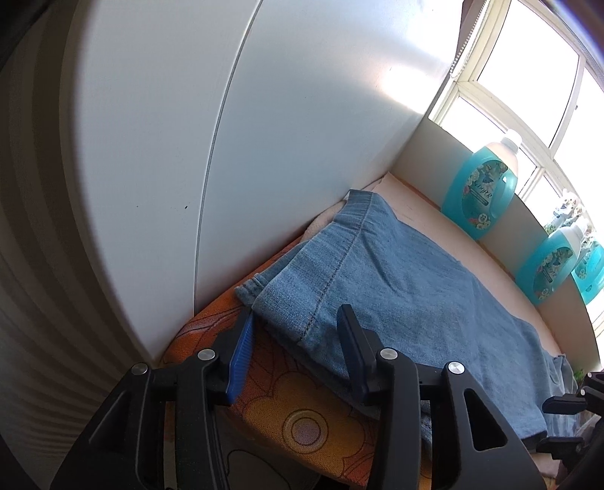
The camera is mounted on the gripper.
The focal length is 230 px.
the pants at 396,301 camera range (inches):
6
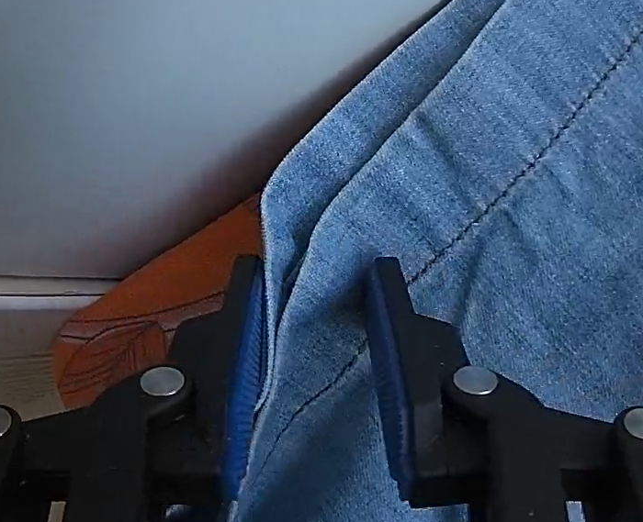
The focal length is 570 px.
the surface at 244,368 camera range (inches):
3
